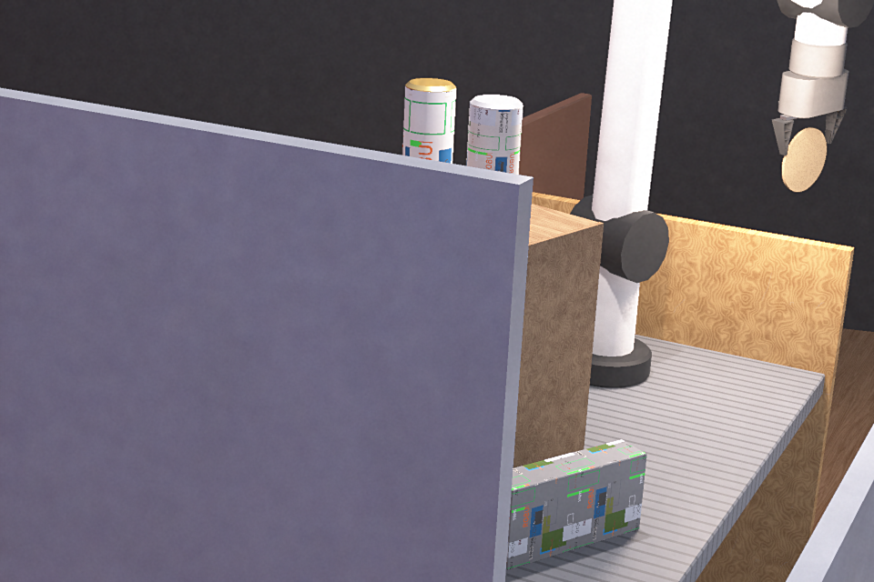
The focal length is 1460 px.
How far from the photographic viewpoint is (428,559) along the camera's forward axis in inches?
36.31

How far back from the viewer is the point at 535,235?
1.48m

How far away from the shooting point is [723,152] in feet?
13.71

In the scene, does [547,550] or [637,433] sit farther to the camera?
[637,433]

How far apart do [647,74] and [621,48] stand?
0.04 metres

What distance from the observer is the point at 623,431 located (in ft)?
5.70

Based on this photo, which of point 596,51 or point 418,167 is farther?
point 596,51

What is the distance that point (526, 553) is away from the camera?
1422mm

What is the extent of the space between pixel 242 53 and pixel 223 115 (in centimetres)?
20.4

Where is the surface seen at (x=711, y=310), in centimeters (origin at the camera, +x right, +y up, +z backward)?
(37.5, -2.7, -199.0)

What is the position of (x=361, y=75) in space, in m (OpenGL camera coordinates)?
(-0.223, 0.639, -4.324)

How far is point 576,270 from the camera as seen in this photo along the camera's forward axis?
4.984 feet

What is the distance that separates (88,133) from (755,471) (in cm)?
96.3

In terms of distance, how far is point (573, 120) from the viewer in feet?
12.13

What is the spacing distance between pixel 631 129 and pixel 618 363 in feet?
0.98

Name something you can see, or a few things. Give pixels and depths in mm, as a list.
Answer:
- box (574,501): 1438 mm

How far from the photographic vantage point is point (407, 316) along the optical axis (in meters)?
0.88

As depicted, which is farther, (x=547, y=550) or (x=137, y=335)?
(x=547, y=550)
